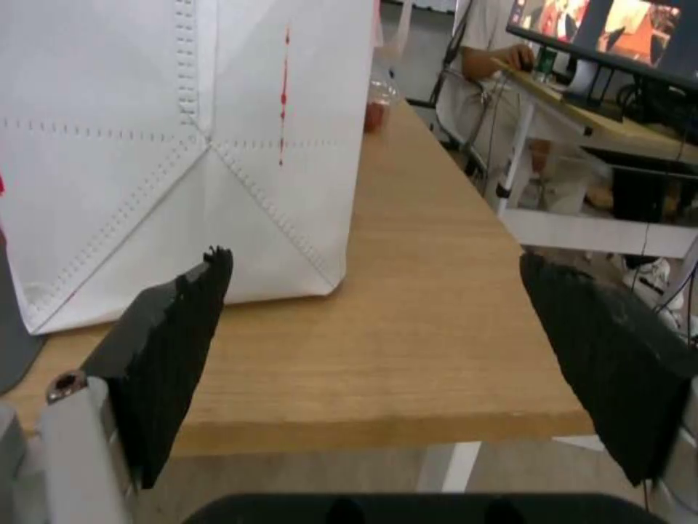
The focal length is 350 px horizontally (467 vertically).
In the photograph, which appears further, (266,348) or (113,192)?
(266,348)

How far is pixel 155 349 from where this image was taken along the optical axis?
0.081 meters

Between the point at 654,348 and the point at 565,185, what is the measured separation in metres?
1.992

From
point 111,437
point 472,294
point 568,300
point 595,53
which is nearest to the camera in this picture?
point 111,437

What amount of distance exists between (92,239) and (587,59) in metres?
1.236

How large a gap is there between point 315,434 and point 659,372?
17.0 cm

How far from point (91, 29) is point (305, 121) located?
0.108m

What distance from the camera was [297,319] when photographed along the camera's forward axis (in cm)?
26.0

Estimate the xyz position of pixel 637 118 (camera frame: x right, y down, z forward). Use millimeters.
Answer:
(861, -322, 1047)

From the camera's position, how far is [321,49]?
202 mm

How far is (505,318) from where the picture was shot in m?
0.302

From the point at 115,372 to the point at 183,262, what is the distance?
0.524 ft

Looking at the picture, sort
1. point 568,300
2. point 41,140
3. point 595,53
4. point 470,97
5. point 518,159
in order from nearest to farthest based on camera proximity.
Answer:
point 568,300
point 41,140
point 595,53
point 518,159
point 470,97

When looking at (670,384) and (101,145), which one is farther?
(101,145)

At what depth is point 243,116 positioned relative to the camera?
0.199 metres

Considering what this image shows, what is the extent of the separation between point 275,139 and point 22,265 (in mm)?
151

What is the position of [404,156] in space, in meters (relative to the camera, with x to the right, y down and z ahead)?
(0.081, -0.117, 0.522)

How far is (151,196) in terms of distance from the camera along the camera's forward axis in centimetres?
19.9

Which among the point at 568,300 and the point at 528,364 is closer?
the point at 568,300

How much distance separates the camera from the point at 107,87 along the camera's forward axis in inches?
6.92

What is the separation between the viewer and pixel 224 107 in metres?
0.194

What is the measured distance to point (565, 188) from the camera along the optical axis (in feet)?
5.790

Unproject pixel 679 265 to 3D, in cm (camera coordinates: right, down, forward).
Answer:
(157.9, 1.2, 167.6)
